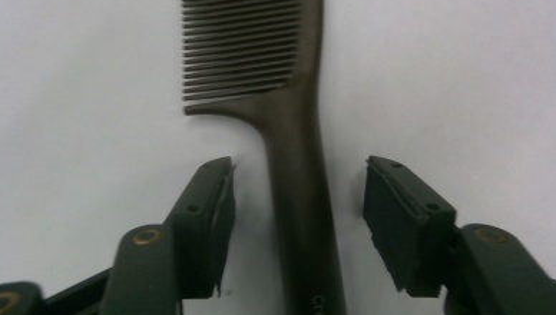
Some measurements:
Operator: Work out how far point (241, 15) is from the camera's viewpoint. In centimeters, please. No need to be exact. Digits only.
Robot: 11
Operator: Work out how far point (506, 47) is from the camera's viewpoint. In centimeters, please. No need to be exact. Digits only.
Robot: 12
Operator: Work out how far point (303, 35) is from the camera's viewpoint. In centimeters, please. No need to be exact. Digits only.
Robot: 11
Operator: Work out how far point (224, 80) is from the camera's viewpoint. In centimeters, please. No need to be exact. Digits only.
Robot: 11
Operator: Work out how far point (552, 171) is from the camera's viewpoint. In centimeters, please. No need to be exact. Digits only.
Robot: 12
